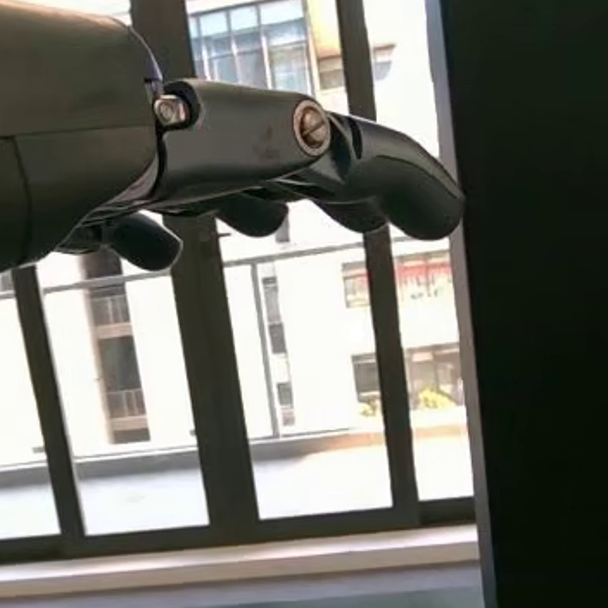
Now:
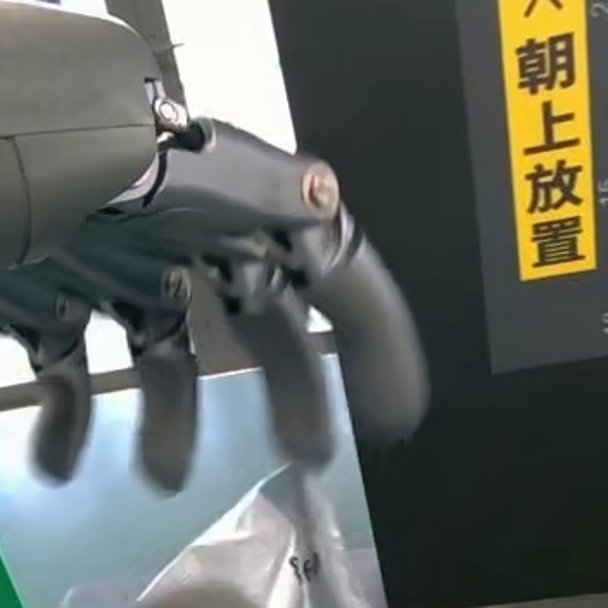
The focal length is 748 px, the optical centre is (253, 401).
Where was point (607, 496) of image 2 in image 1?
out of view
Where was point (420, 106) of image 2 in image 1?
out of view
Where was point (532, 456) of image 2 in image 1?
out of view
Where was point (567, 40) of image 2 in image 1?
out of view
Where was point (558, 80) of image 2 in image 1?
out of view
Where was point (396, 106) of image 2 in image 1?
[594, 494]
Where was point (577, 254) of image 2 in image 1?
out of view
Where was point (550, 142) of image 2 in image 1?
out of view
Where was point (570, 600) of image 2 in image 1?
out of view
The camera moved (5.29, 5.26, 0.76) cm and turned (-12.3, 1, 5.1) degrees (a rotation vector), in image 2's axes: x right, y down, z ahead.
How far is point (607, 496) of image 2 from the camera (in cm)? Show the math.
Same point in image 1: out of view, so can't triangulate
Depth ≈ 24.2 cm
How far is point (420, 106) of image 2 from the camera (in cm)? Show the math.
Same point in image 1: out of view, so can't triangulate
Depth ≈ 20.0 cm
